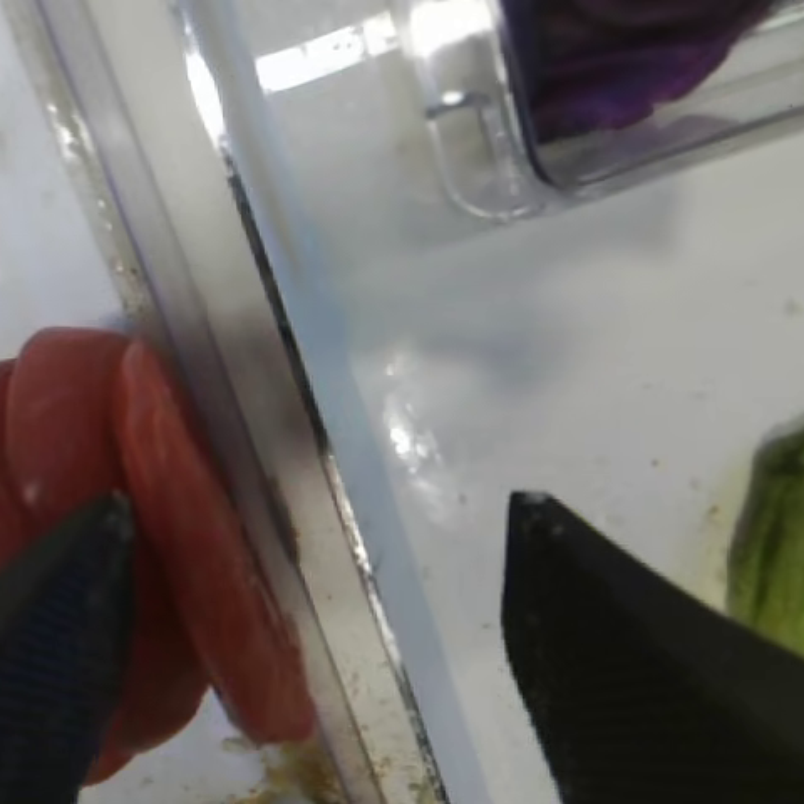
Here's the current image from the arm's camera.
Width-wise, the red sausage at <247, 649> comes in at 1.4 centimeters.
